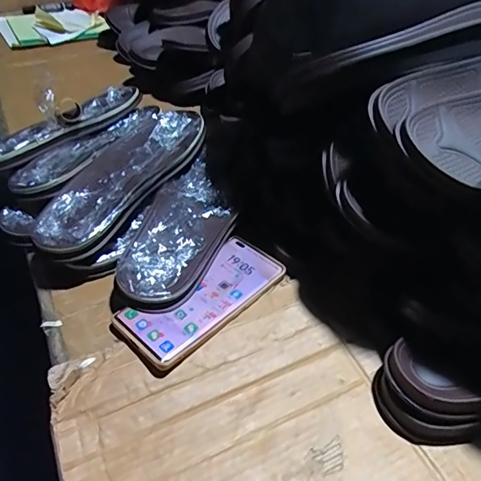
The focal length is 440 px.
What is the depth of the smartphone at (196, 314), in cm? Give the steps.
Edge pixels: (134, 351), (257, 249)
Physical span parallel to the image plane ≈ 15.3 cm
Span in pixels = sqrt((257 - 134)^2 + (351 - 249)^2) = 160 px
Distance = focal length * physical span / span in pixels = 440 * 15.3 / 160 = 42.1 cm
